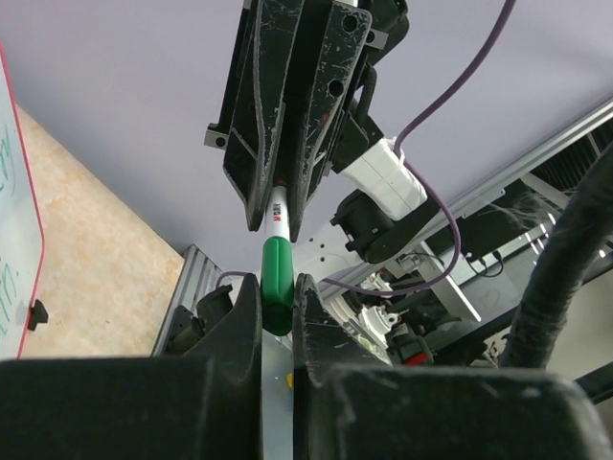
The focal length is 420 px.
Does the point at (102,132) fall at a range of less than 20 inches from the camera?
No.
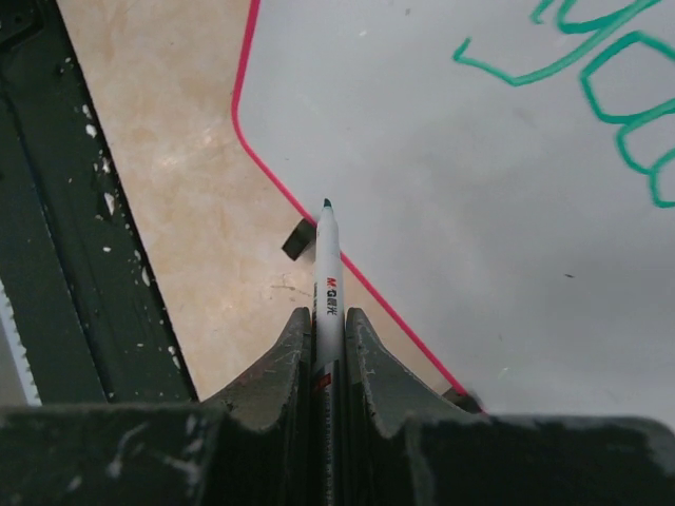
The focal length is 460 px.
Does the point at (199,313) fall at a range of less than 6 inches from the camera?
No.
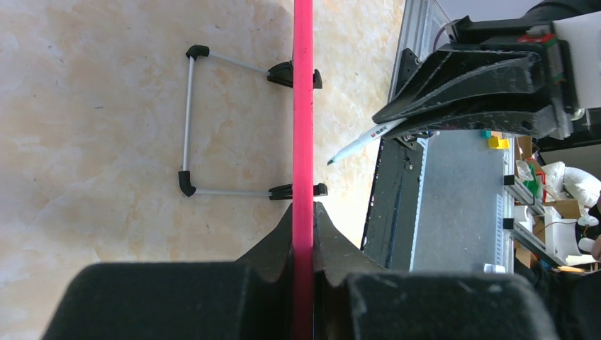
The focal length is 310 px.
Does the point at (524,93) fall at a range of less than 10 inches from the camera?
Yes.
